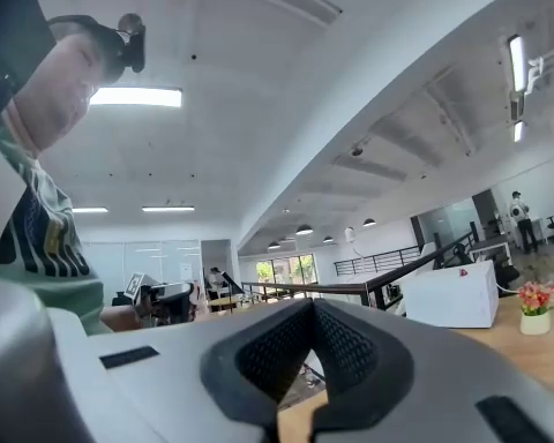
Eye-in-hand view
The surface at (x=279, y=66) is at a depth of 187.3 cm.
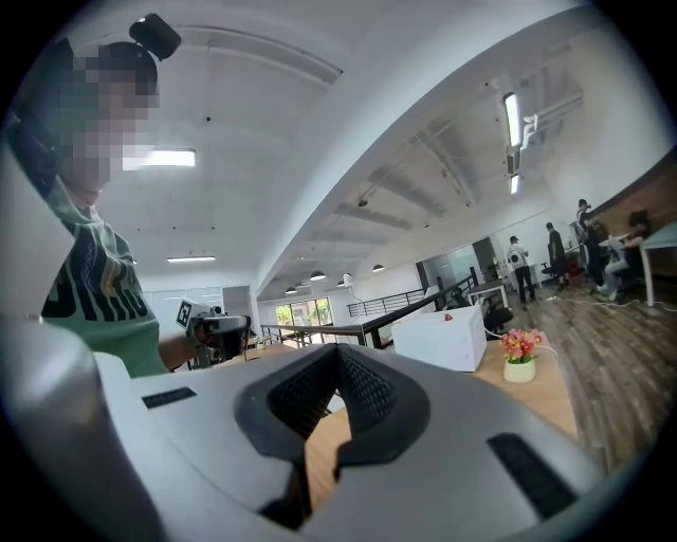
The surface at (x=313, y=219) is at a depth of 168.0 cm.
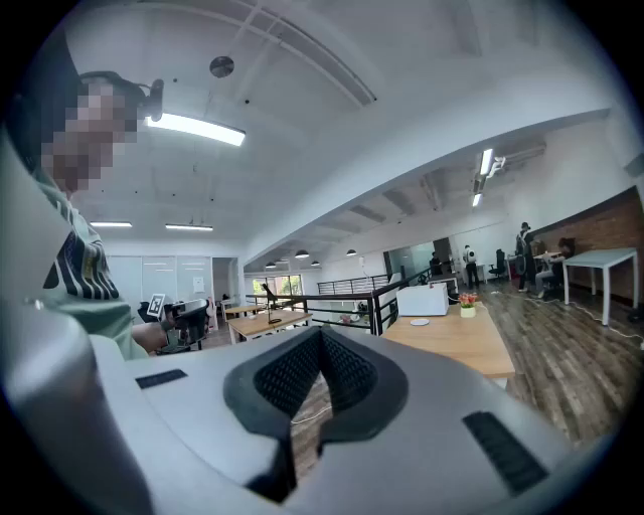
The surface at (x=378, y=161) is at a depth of 151.8 cm.
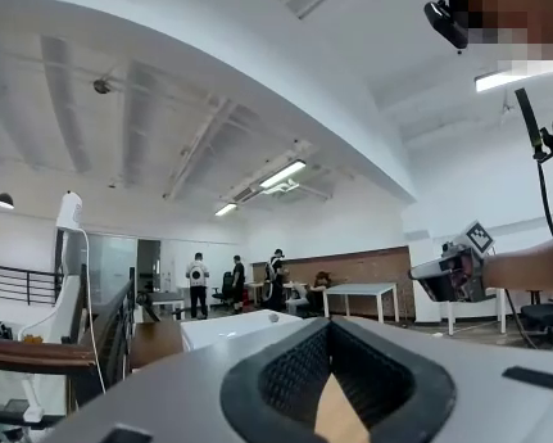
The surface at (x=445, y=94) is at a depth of 165.1 cm.
